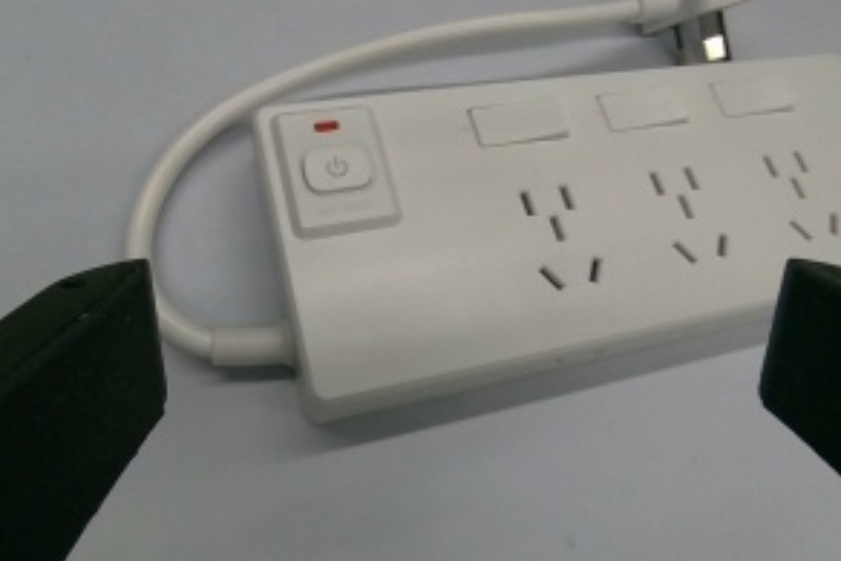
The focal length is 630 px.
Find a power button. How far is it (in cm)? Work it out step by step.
Location: (338, 168)
Endpoints: (303, 172), (372, 165)
Size in the image = sqrt((372 - 303)^2 + (172 - 165)^2) = 69 px
Physical size: about 1.9 cm
Depth = focal length * physical size / size in the image = 630 * 1.9 / 69 = 17.3 cm
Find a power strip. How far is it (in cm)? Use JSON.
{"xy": [540, 225], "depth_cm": 17.7}
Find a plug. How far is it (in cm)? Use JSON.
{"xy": [686, 1], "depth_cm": 21.9}
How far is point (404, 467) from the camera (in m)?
0.170
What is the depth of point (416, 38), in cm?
19.7
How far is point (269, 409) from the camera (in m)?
0.169
